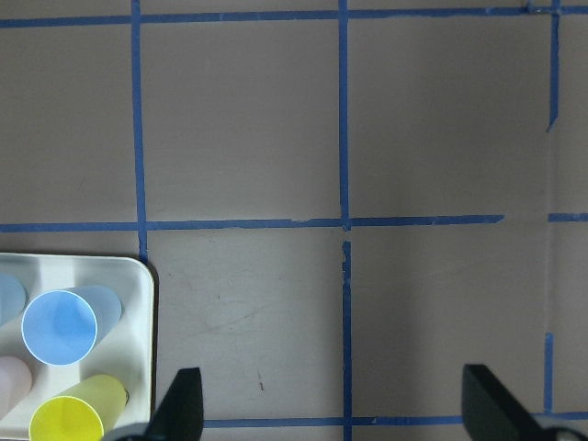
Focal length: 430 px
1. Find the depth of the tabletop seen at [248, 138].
0.496 m
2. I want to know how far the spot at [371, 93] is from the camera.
0.492 m
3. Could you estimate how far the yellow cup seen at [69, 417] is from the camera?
0.465 m
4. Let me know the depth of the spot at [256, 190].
0.499 m
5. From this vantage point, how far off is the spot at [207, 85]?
0.492 m
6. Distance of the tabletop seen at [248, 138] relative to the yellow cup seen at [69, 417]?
0.368 m
